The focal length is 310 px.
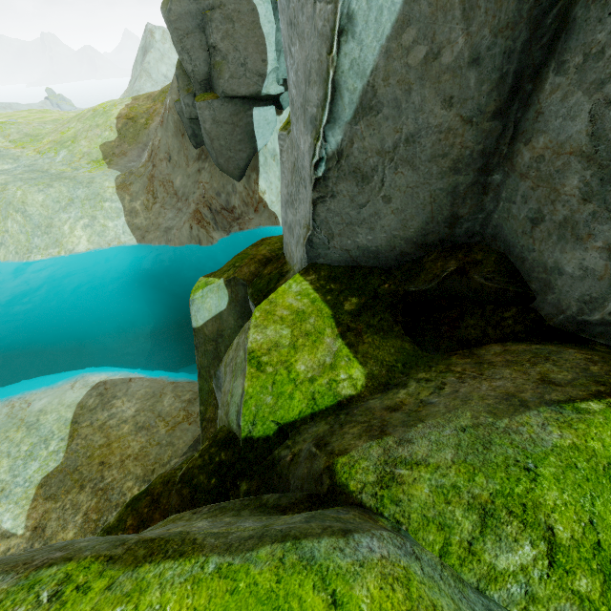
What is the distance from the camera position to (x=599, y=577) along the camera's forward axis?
134 centimetres

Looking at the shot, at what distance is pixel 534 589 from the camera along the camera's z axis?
141 centimetres

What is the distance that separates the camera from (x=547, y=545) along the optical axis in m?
1.46

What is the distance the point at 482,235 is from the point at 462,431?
291cm

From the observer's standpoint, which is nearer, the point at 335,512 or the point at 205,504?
the point at 335,512

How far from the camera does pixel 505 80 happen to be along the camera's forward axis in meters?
3.05

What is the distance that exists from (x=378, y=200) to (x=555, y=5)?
7.56 ft

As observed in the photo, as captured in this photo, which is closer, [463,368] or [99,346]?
[463,368]

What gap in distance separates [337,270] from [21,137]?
42215 mm

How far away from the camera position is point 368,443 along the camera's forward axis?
2.52 meters

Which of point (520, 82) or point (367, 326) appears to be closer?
point (520, 82)

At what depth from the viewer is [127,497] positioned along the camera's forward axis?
30.5 ft

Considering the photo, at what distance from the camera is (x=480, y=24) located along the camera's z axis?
9.15 feet

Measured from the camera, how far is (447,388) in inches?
122

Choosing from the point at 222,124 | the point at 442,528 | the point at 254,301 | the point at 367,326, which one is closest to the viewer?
the point at 442,528

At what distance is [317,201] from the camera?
4527mm

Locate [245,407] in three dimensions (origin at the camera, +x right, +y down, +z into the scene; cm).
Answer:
(-73, 124, 371)

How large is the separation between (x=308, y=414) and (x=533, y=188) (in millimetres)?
3503

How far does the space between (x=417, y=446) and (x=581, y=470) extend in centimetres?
91

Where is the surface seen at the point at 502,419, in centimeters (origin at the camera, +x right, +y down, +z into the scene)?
(142, 82, 221)

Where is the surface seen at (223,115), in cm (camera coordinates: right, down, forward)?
(-520, -1214, 1947)

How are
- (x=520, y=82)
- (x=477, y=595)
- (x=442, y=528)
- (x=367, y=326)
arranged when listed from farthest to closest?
1. (x=367, y=326)
2. (x=520, y=82)
3. (x=442, y=528)
4. (x=477, y=595)

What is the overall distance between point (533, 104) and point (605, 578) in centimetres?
379
